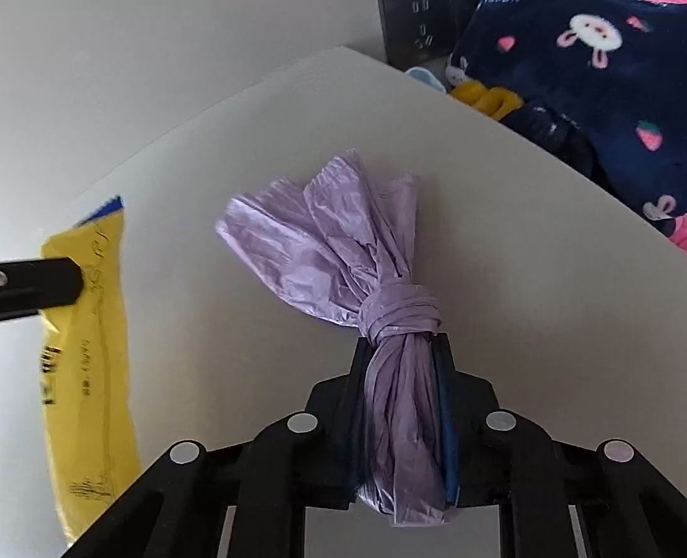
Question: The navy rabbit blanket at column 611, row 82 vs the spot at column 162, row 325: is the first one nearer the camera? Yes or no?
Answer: No

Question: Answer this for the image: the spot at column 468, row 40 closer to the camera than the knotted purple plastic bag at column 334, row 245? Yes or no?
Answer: No

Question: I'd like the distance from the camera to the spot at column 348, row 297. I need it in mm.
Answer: 142 mm

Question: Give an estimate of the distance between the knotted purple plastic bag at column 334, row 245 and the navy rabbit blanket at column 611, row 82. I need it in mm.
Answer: 240 mm

